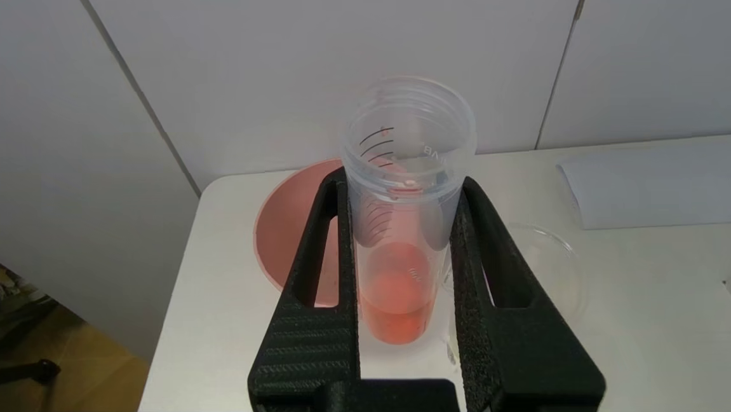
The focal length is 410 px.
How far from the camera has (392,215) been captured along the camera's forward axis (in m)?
0.106

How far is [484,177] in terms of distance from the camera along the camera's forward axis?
44.8cm

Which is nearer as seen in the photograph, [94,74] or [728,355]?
[728,355]

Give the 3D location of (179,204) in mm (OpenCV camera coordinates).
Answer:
(-240, -2, 526)

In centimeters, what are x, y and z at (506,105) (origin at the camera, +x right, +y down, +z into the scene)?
(14.6, -10.4, 42.1)

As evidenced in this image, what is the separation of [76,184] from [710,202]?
0.695 meters

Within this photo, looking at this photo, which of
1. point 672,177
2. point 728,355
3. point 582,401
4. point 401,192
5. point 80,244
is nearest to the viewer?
point 582,401

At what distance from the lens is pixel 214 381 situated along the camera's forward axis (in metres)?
0.342

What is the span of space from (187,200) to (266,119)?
179 millimetres

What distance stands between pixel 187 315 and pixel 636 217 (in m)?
0.437

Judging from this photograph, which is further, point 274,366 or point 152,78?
point 152,78

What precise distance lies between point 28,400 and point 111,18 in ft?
4.152

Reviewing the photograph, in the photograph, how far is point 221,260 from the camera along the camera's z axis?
0.412 meters

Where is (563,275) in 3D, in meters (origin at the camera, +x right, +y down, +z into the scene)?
(0.178, 0.062, 0.370)

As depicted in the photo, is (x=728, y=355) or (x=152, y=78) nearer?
(x=728, y=355)

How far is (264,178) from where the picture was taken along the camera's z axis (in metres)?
0.475

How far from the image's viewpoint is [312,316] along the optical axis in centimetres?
7.8

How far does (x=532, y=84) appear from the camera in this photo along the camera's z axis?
1.322 ft

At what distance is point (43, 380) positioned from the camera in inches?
44.34

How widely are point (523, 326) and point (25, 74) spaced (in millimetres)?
467

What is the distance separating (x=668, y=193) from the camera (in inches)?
16.05

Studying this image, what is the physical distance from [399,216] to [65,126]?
0.454 meters

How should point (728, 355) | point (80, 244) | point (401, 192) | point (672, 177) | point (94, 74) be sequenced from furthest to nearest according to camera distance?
point (80, 244) > point (672, 177) > point (94, 74) > point (728, 355) > point (401, 192)
